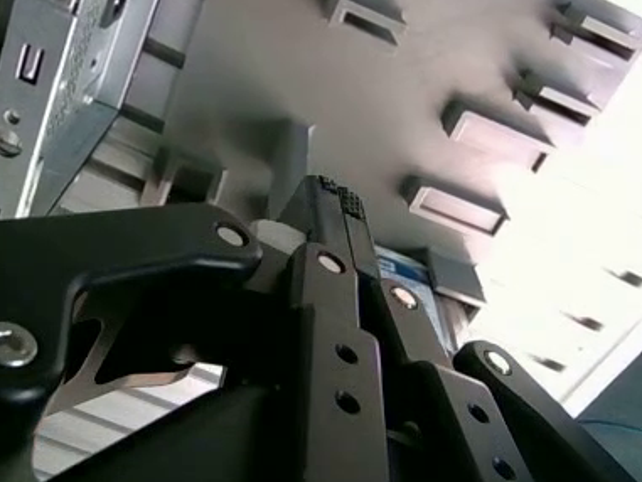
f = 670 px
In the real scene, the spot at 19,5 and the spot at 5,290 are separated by 4.9 inches, point to point.
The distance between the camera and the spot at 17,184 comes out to 7.9 inches.
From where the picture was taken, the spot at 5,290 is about 3.1 inches away.
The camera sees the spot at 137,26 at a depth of 13.1 inches.
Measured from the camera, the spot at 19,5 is 6.8 inches away.
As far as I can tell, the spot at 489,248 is 16.2 inches from the camera.
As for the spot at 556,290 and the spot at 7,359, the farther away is the spot at 556,290.
